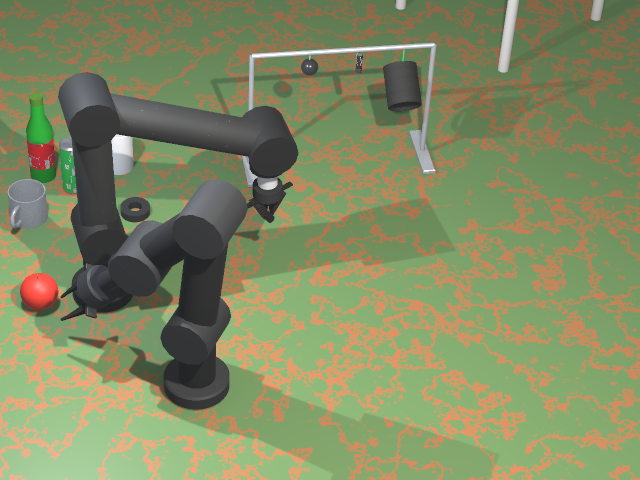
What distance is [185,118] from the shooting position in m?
3.145

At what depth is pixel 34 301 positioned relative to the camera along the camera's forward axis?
10.908 feet

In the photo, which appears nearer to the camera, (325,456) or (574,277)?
(325,456)

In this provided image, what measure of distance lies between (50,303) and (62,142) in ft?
1.424

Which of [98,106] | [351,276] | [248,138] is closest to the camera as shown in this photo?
[98,106]

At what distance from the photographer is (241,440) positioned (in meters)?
3.122

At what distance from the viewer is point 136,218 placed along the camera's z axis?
358.8 centimetres

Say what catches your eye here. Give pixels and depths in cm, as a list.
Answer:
- bottle [40,142]: 360.4 cm

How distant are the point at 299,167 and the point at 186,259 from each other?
2.845 ft

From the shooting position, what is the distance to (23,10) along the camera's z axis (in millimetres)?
4215

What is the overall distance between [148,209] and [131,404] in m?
0.584

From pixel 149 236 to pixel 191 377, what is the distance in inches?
13.09

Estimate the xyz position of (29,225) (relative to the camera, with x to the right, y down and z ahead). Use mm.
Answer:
(-659, -33, 3557)

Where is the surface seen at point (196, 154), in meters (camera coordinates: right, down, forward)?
(-0.299, -0.207, 3.789)

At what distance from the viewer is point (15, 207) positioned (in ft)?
11.521

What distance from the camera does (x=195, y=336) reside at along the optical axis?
3.042m

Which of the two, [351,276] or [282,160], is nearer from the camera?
[282,160]

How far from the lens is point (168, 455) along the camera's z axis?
3.085m
